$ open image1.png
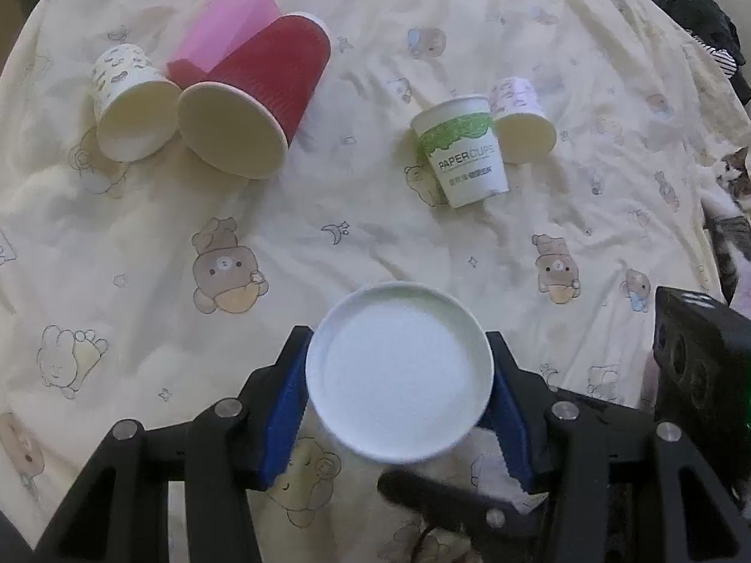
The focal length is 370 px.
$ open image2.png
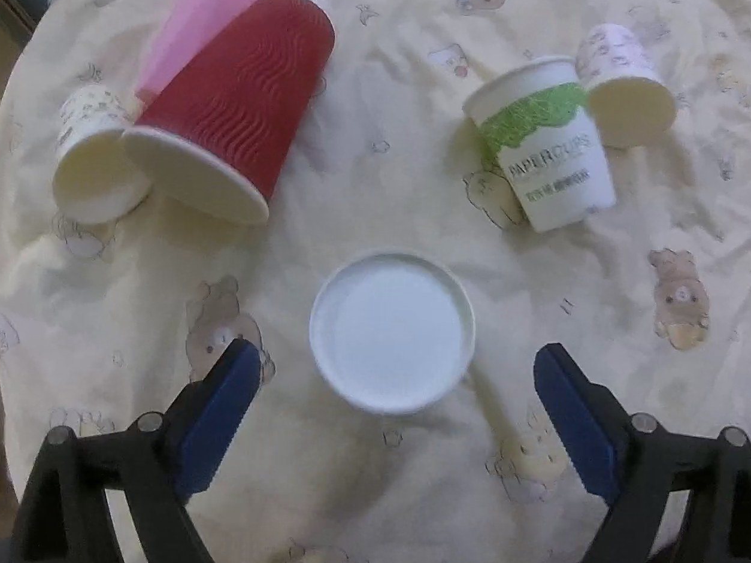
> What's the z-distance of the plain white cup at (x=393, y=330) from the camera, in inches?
4.5
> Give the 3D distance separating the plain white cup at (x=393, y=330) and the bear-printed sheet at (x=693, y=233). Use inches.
9.7
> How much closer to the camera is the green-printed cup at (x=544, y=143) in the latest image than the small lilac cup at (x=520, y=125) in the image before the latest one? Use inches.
6.0
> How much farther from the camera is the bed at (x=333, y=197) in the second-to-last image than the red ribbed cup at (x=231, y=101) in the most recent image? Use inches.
5.5
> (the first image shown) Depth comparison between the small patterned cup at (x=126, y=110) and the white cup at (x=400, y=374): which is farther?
small patterned cup
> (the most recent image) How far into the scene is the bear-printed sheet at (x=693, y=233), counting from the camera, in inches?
8.3
